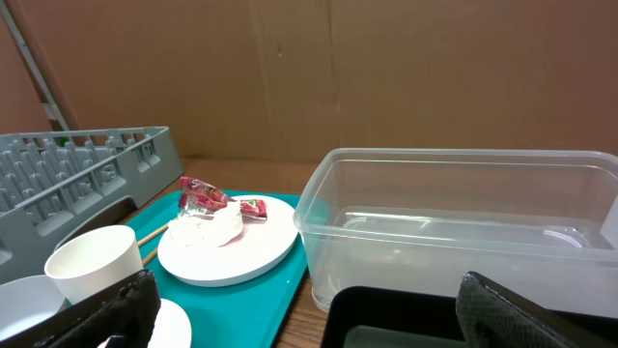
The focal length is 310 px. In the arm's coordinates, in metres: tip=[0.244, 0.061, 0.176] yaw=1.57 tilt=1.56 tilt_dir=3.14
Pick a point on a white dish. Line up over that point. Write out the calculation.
White dish: at (224, 266)
Going straight down, the gripper lands: below the picture
Error right in the picture: about -0.118 m
Error up in the picture: about 0.225 m
Picture right, in the arm's axes = (cos(yaw), sin(yaw)) = (cos(1.57), sin(1.57)) = (0.001, 1.000)
Picture up, in the arm's axes = (-sin(yaw), cos(yaw)) = (-1.000, 0.001)
Move = error right * picture right + error up * picture up = -0.118 * (0.001, 1.000) + 0.225 * (-1.000, 0.001) = (-0.225, -0.118) m
Goal = tip + move = (0.244, 0.061) + (-0.225, -0.118) = (0.019, -0.057) m
Length of the move = sqrt((-0.225)^2 + (-0.118)^2) = 0.254 m
Lined up already (within 0.02 m)? 0.254 >= 0.02, so no
